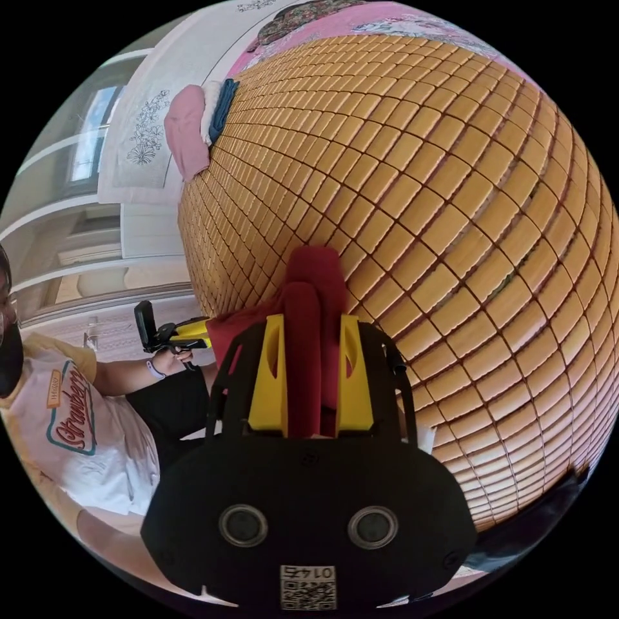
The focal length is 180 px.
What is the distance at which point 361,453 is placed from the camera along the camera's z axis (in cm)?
4.4

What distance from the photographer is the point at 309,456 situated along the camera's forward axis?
45mm

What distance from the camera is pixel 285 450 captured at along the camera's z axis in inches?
1.80

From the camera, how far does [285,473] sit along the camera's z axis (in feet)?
0.131

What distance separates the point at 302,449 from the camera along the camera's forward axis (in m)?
0.046

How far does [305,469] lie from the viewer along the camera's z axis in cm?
4.1

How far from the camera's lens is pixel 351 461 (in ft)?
0.139

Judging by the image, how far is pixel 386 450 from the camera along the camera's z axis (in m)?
0.044

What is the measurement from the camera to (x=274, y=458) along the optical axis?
4.4 cm

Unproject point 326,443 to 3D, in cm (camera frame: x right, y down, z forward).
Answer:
(0.5, 4.0, 4.8)

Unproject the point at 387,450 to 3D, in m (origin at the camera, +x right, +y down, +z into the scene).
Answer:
(0.024, 0.042, 0.044)

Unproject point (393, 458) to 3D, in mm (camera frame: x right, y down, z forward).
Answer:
(25, 44, 42)
